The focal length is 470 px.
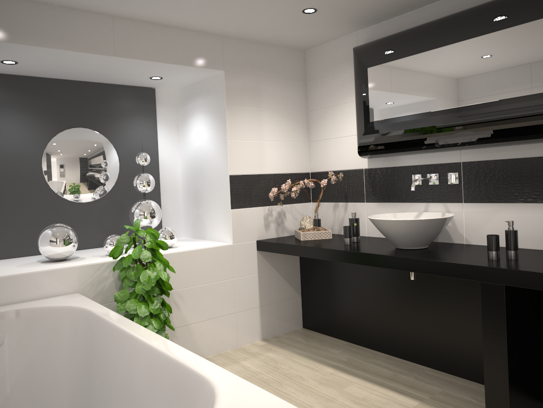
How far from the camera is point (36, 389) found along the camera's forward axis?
2.67 m

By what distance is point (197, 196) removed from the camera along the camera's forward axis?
167 inches

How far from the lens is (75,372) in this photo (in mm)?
2633

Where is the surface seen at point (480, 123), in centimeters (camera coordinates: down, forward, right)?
(-39, 283, 126)

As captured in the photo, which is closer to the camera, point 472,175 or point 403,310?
point 472,175

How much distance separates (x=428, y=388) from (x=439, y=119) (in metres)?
1.69

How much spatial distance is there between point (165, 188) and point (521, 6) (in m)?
3.13

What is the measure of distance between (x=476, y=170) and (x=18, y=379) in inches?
121

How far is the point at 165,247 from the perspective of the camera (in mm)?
3092

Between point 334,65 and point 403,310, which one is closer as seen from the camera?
point 403,310

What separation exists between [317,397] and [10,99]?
10.1 ft

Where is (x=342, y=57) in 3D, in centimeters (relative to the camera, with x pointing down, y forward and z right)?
(-111, 399, 60)

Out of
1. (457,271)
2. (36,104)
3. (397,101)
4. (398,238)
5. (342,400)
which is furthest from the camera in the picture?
(36,104)

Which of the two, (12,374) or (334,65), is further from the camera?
(334,65)

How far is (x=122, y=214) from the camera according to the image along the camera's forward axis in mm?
4095

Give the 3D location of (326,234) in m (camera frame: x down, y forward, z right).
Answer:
(0.37, 3.85, 0.45)

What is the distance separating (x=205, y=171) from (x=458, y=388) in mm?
2515

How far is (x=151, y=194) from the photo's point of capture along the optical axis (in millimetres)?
4261

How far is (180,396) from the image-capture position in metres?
1.73

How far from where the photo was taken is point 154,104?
429 cm

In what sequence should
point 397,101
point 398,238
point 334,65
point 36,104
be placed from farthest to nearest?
1. point 334,65
2. point 36,104
3. point 397,101
4. point 398,238

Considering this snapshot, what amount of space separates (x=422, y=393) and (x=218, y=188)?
2.15 metres

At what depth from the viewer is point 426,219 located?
9.46ft
